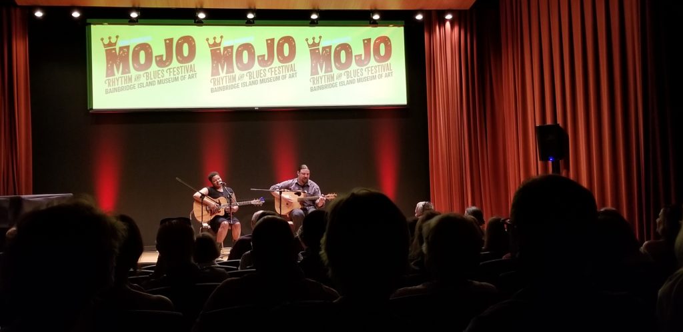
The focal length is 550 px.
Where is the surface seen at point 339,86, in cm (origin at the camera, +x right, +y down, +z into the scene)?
(-4, -125, 866)

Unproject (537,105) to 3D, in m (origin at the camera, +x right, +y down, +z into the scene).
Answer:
(2.65, -0.83, 7.46)

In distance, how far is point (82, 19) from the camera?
834 centimetres

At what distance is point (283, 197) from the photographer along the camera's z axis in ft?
26.8

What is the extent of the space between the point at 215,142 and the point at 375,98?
8.54ft

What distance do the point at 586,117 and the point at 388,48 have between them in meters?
3.34

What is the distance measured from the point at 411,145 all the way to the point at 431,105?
73cm

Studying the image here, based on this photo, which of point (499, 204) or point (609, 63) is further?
point (499, 204)

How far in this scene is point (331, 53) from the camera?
8648mm

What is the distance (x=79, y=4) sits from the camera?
786 centimetres

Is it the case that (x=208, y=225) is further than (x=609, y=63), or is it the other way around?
(x=208, y=225)

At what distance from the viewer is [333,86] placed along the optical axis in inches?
340

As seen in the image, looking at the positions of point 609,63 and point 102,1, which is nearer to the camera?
point 609,63

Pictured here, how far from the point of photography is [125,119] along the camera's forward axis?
8.41 m

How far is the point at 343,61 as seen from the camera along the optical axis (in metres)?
8.63

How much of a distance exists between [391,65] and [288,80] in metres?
1.64

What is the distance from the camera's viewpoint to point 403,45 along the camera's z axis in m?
8.77

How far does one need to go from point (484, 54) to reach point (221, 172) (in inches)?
179

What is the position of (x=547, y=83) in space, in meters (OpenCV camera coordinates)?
(2.70, -1.08, 7.20)

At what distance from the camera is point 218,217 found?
7809mm

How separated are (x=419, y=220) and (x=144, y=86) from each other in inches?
249
